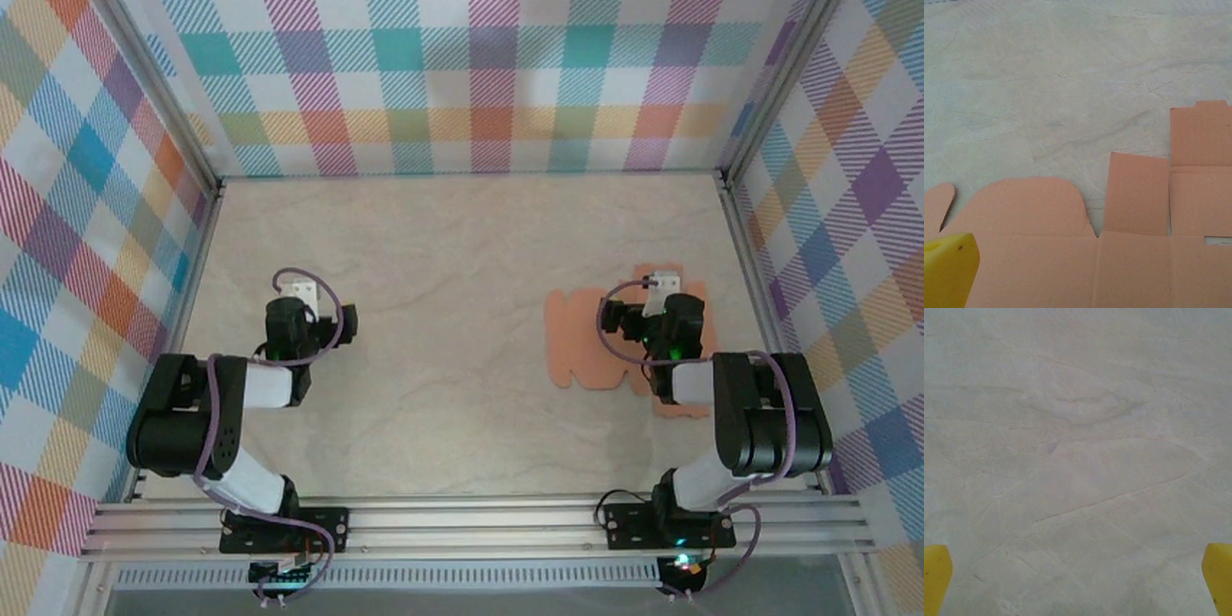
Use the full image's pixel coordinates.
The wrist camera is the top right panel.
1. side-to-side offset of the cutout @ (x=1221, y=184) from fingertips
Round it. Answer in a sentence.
Relative to the jaws, the side-to-side position of the cutout @ (x=1221, y=184) is 7 centimeters to the right.
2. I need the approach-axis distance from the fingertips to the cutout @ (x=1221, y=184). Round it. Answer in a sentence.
The approach-axis offset between the TCP and the cutout @ (x=1221, y=184) is 7 centimeters.
